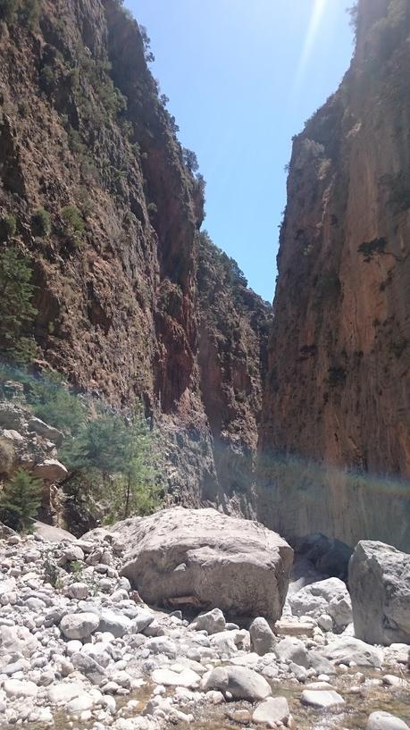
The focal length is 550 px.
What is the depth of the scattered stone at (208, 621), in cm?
570.7
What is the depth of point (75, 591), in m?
5.770
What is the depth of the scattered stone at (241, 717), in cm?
371.9
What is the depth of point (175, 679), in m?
4.246
